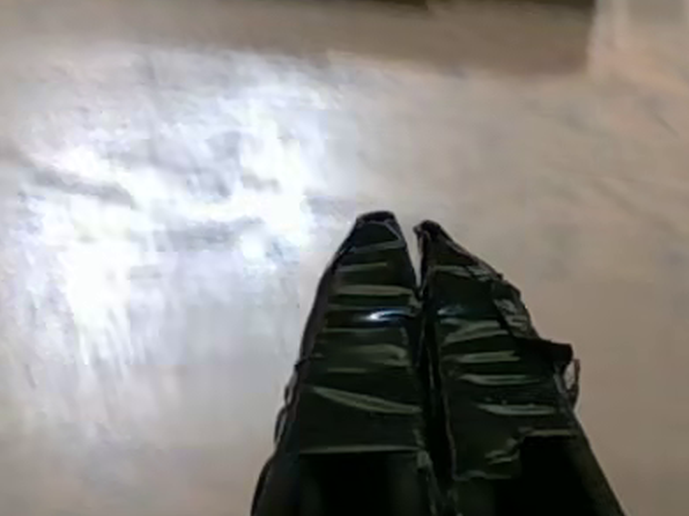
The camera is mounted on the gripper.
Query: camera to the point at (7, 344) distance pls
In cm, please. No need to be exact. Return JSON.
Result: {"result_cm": 69}
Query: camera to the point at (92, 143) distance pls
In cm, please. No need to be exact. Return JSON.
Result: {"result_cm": 72}
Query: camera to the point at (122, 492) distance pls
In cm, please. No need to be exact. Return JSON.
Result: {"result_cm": 68}
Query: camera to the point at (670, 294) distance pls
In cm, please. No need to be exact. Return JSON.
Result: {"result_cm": 77}
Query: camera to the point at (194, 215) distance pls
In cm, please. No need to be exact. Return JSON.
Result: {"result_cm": 72}
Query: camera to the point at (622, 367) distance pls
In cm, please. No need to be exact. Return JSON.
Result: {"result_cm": 76}
